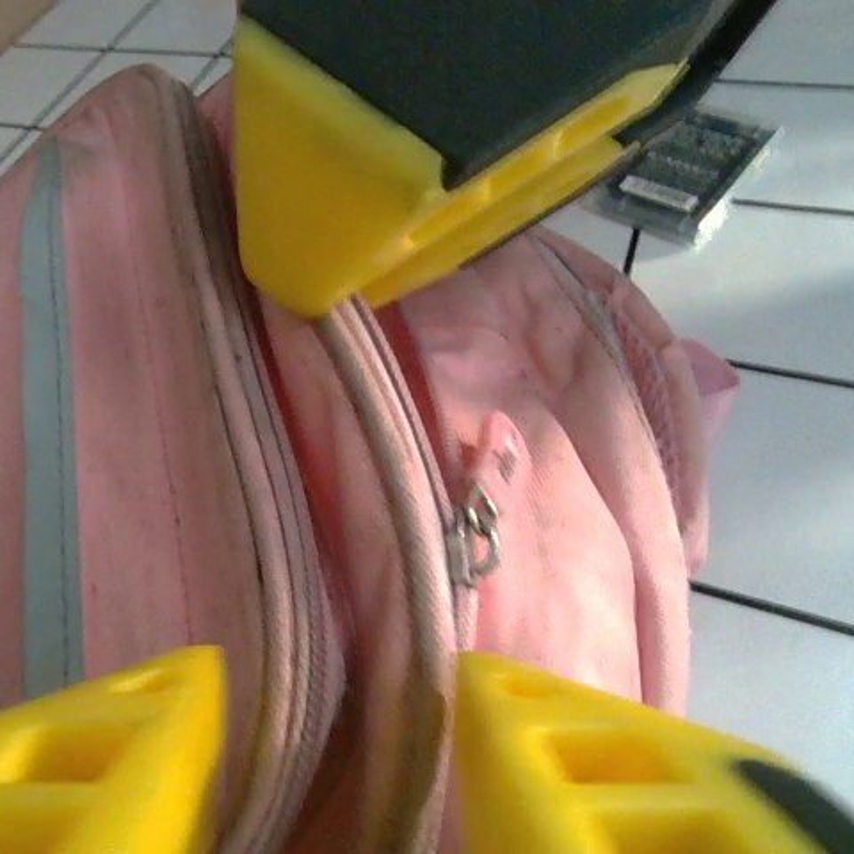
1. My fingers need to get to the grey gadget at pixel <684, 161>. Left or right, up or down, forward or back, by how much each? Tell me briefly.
171 millimeters right, 39 millimeters up and 292 millimeters forward from the fingertips.
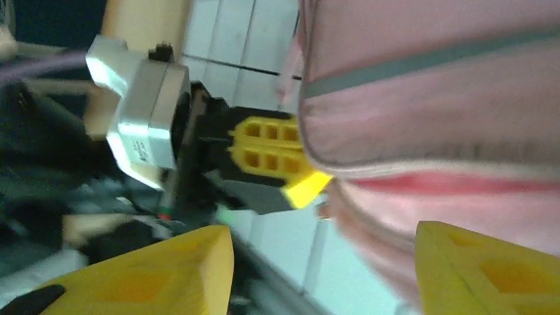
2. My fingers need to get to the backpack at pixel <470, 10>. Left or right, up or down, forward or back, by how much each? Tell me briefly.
69 millimeters right, 31 millimeters up and 109 millimeters forward from the fingertips.
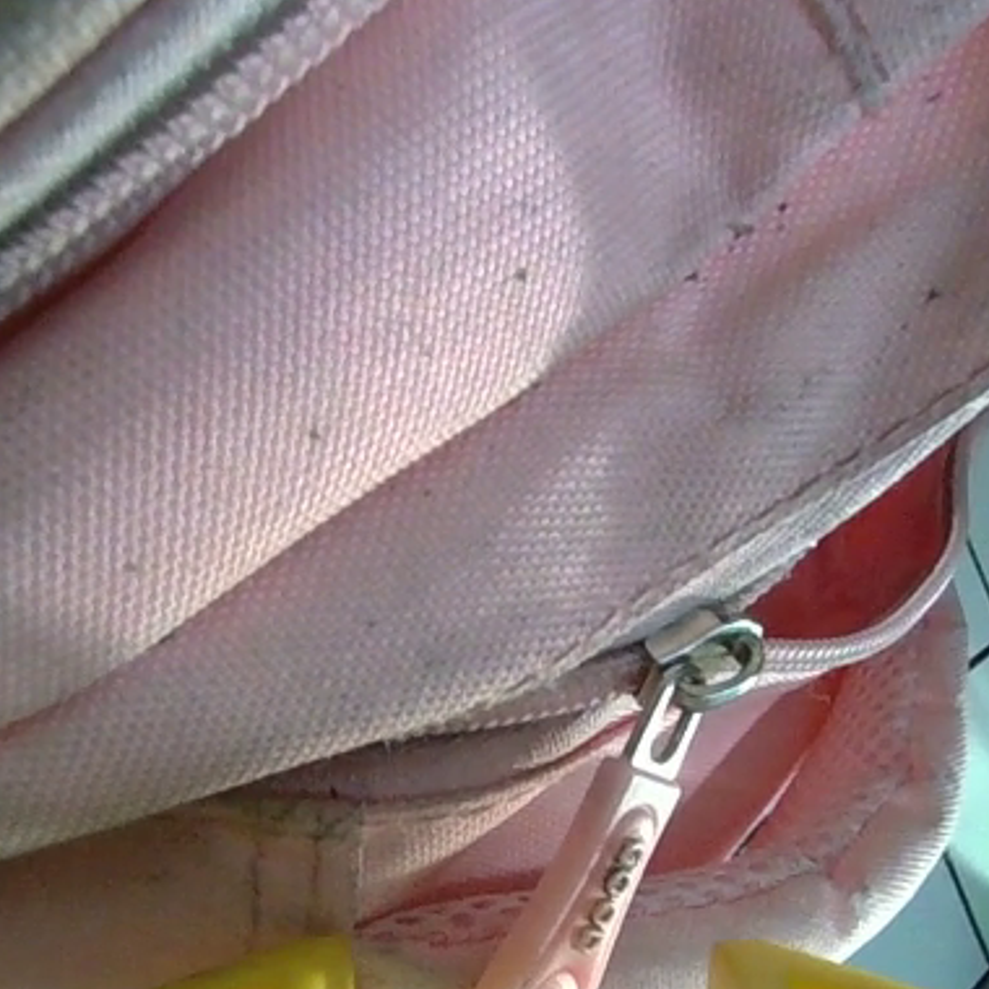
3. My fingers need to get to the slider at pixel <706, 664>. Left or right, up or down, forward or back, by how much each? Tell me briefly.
16 millimeters right, 28 millimeters up and 10 millimeters forward from the fingertips.
